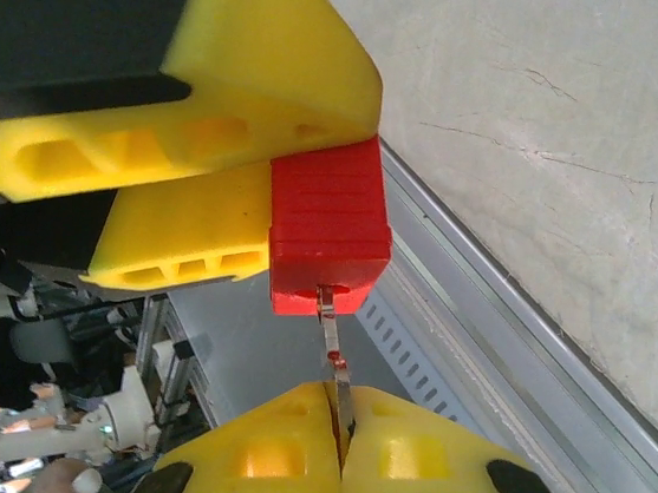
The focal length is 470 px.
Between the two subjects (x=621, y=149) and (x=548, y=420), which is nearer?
(x=621, y=149)

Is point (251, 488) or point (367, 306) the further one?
point (367, 306)

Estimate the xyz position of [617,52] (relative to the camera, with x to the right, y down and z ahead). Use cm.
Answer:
(12.9, -8.7, 20.3)

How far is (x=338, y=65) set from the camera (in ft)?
0.251

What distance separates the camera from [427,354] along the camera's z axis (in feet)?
1.092

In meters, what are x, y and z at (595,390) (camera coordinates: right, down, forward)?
(0.139, 0.075, 0.240)

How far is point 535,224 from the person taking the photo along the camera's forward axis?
0.819 feet

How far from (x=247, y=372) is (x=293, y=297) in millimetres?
522

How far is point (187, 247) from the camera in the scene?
0.110 meters

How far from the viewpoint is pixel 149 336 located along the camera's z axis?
0.854 metres

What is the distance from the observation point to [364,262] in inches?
2.97

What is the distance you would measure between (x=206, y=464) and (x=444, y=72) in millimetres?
266

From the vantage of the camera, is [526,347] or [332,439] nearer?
[332,439]

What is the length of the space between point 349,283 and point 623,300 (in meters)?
0.195

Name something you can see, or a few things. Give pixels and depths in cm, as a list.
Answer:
- padlock [327,231]: 7.6 cm

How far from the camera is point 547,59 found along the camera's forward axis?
228 mm

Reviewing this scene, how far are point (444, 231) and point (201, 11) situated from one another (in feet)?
0.842

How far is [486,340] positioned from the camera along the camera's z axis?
290 mm
